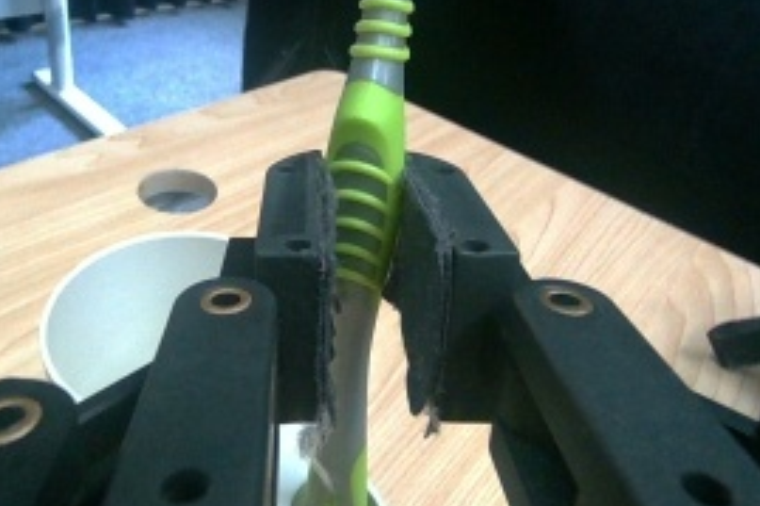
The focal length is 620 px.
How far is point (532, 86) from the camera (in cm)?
125.9
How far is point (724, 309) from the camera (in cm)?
36.2
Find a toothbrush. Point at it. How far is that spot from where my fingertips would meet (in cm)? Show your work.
Where the fingertips would meet: at (354, 227), depth ≈ 11.4 cm
Toothbrush: at (365, 148), depth ≈ 9.9 cm
Forward = object depth - fingertip depth = 9.9 - 11.4 = -1.5 cm
Right of the fingertips ≈ 0.1 cm
Down from the fingertips ≈ -1.4 cm
Straight-line distance = sqrt(forward^2 + right^2 + down^2) = sqrt((-1.5)^2 + 0.1^2 + (-1.4)^2) = 2.1 cm
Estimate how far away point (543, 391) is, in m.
0.063
